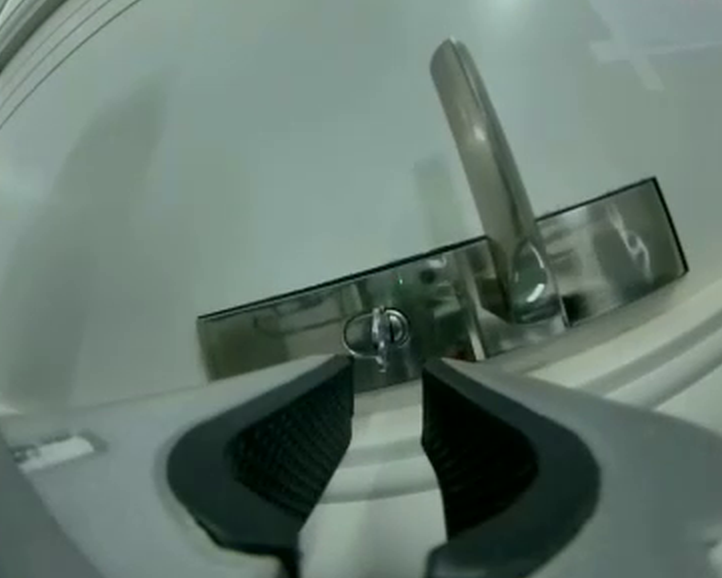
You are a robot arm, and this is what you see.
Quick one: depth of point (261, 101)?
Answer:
7.7 in
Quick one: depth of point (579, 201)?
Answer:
5.9 in
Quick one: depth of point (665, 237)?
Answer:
5.3 in
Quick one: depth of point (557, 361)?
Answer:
6.1 in
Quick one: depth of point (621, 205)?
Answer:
5.6 in
